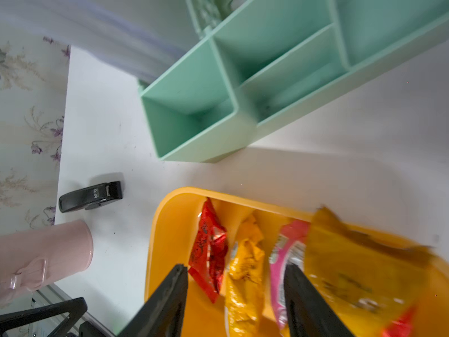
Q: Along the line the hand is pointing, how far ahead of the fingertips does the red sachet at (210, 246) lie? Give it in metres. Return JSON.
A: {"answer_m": 0.076}
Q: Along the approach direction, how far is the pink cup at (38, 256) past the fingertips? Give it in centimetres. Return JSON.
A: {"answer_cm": 13.2}
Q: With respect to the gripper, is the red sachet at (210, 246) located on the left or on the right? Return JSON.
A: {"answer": "left"}
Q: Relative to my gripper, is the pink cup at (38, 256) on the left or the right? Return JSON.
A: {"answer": "left"}
